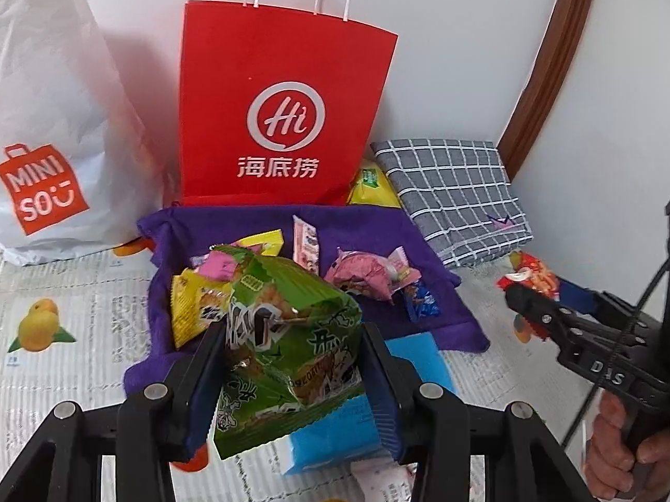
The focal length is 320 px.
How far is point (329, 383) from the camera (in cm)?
10.0
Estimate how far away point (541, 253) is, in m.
0.584
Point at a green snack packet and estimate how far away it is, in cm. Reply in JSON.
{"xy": [293, 337], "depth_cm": 8.9}
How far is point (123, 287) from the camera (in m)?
0.312
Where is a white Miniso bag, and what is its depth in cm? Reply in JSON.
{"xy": [39, 135], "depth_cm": 20.1}
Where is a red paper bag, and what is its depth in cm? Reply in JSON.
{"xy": [281, 88], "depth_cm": 29.6}
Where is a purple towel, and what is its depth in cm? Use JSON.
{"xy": [183, 233], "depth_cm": 36.0}
